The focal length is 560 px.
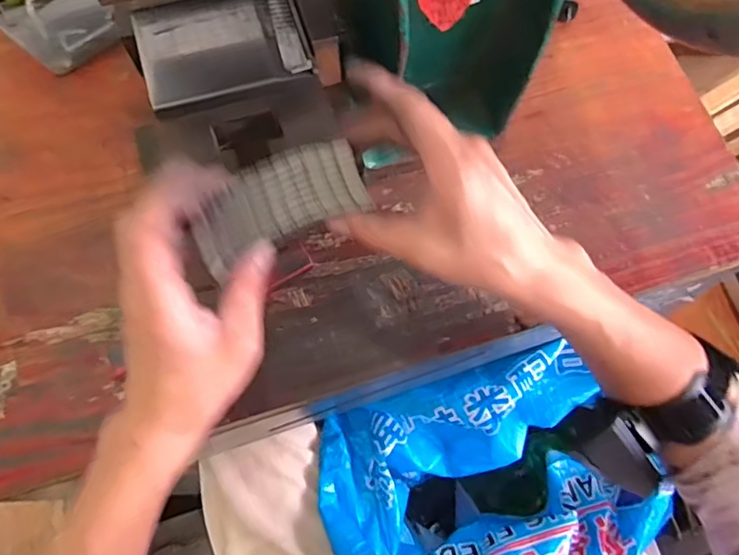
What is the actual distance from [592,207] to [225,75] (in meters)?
0.284

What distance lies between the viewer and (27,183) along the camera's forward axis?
44.6cm

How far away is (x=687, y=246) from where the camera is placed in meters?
0.414

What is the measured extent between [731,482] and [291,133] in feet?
1.073

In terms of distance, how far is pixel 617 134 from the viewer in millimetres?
453

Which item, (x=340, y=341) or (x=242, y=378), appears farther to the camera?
(x=340, y=341)

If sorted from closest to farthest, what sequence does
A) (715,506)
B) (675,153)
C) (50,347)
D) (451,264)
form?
(451,264) < (715,506) < (50,347) < (675,153)

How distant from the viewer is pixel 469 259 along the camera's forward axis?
27.3cm

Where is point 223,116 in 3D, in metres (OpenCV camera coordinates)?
(-0.086, -0.096, 0.339)

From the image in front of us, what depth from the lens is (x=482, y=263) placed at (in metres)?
0.272

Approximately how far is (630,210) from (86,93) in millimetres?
453

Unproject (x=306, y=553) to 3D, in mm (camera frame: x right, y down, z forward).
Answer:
(-53, 235, 477)

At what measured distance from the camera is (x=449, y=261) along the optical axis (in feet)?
0.910

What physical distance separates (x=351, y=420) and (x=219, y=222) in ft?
0.959

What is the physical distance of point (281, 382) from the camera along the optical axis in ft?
1.285

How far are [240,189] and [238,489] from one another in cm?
29.2

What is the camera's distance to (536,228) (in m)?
0.278

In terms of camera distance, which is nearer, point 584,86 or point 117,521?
point 117,521

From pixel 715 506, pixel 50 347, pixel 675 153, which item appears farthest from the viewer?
pixel 675 153

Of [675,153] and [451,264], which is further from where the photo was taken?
[675,153]

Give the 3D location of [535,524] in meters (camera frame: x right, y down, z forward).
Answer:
(0.156, 0.232, 0.512)

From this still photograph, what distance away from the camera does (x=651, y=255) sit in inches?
16.19

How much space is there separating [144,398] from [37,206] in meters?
0.238
